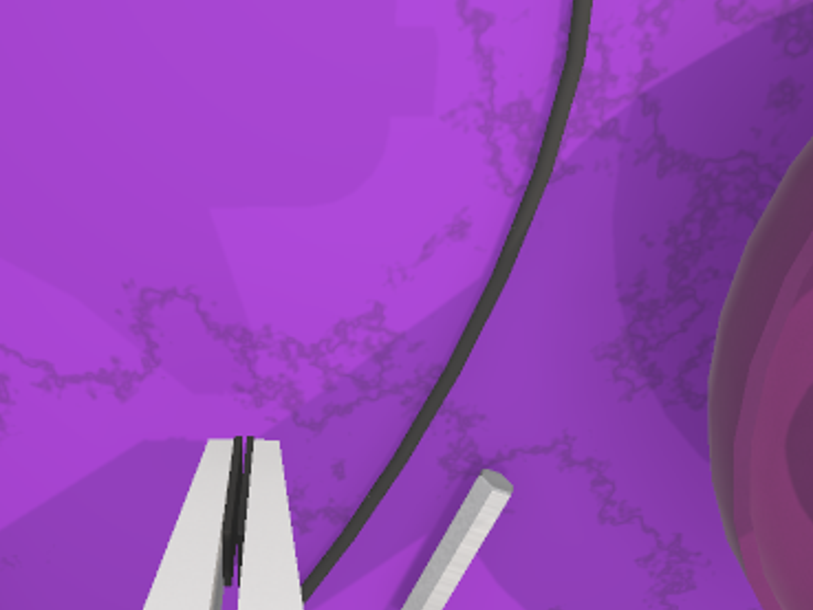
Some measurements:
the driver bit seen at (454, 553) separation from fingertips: 65 mm.
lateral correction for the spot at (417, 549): Right.
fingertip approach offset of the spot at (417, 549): 22 mm.
